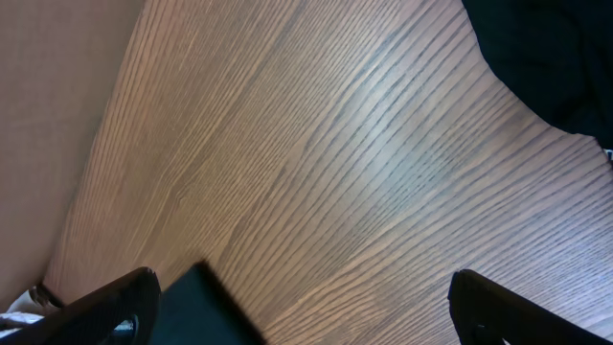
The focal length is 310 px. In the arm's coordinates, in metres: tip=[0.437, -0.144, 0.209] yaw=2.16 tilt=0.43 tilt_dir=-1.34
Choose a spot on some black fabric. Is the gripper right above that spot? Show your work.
Black fabric: pixel (546, 37)
Where the gripper would land: (396, 150)
Error right in the picture: about 0.096 m
Error up in the picture: about 0.091 m
Picture right, in the arm's axes = (cos(yaw), sin(yaw)) = (cos(2.16), sin(2.16)) = (-0.556, 0.831)
Picture up, in the arm's axes = (-sin(yaw), cos(yaw)) = (-0.831, -0.556)
Move = error right * picture right + error up * picture up = 0.096 * (-0.556, 0.831) + 0.091 * (-0.831, -0.556) = (-0.129, 0.029) m
New position = tip + move = (0.437, -0.144) + (-0.129, 0.029) = (0.308, -0.115) m
Length of the move = sqrt((-0.129)^2 + 0.029^2) = 0.132 m
Lined up (within 0.02 m)? 0.132 >= 0.02, so no
